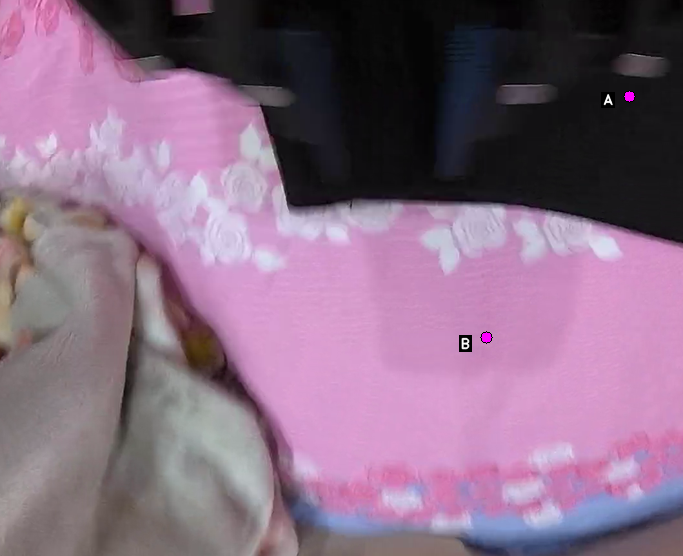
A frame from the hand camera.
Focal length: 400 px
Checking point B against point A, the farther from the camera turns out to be point B.
